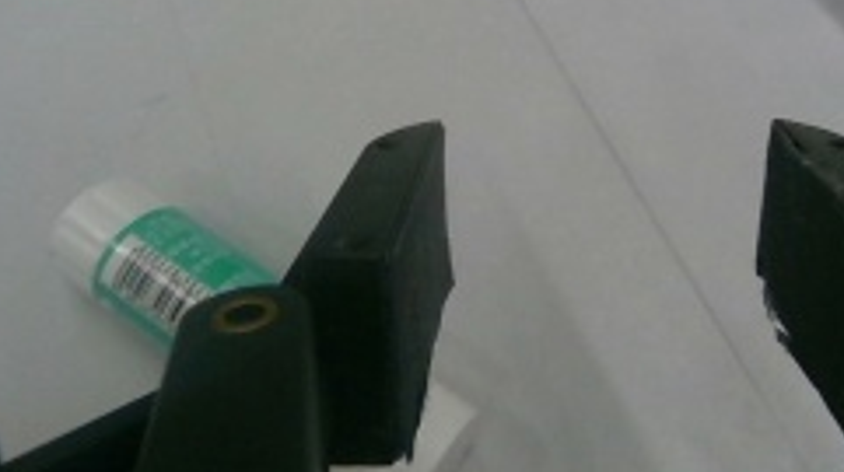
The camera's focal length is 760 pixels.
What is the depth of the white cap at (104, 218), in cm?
15.1
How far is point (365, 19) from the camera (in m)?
0.217
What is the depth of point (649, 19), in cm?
21.7
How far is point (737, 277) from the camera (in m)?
0.179
